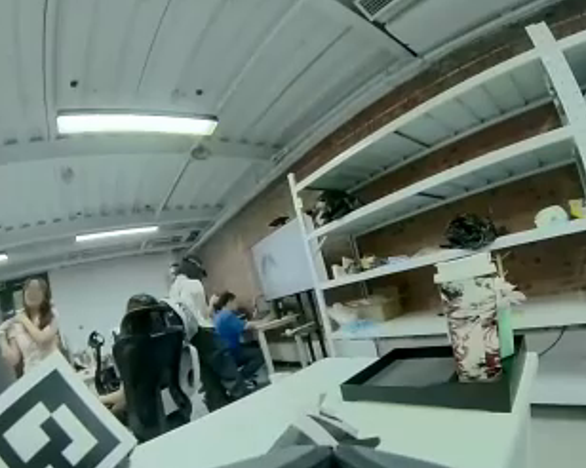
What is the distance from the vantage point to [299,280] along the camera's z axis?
2.84m

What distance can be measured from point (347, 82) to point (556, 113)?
185.7 centimetres

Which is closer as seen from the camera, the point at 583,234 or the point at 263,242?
the point at 583,234

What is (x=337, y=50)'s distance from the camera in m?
2.32

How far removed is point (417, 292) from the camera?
218.4cm

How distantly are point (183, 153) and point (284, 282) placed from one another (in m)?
1.73

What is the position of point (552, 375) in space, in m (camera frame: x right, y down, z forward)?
(1.503, 0.743, 1.108)

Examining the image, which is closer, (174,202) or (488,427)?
(488,427)

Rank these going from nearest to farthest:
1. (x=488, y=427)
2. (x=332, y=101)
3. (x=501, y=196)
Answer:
1. (x=488, y=427)
2. (x=501, y=196)
3. (x=332, y=101)

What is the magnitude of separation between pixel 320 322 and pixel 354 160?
164.5cm

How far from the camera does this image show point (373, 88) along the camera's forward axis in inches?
91.84

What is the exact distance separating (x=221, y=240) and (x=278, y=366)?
94.53 inches

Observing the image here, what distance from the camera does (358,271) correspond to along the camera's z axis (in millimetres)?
1980

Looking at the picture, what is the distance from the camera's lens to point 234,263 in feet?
15.56

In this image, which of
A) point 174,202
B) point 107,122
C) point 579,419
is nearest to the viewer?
point 579,419

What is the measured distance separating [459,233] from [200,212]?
4.46 m

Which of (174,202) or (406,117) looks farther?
(174,202)

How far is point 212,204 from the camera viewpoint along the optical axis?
202.16 inches

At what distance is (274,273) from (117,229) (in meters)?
2.58

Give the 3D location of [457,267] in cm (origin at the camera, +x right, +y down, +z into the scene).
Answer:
(22.4, 3.7, 35.3)

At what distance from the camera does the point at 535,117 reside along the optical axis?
1.49 metres

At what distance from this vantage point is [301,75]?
101.50 inches

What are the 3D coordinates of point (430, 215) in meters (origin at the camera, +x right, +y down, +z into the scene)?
(1.058, -0.177, 2.108)
